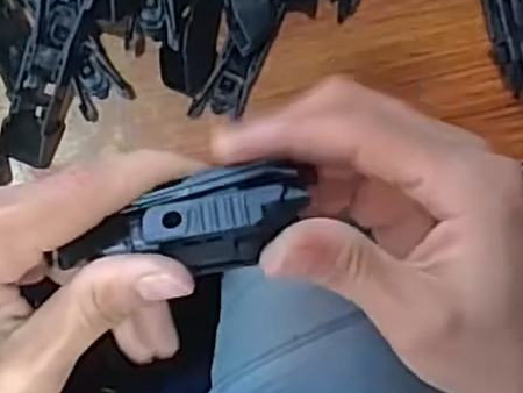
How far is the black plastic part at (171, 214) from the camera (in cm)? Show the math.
Opposite edges: (50, 257), (310, 200)
Physical size ≈ 7.6 cm
Size in the image = sqrt((310 - 50)^2 + (257 - 200)^2) = 266 px
Focal length ≈ 790 px
Distance from the camera = focal length * physical size / size in the image = 790 * 7.6 / 266 = 22.6 cm
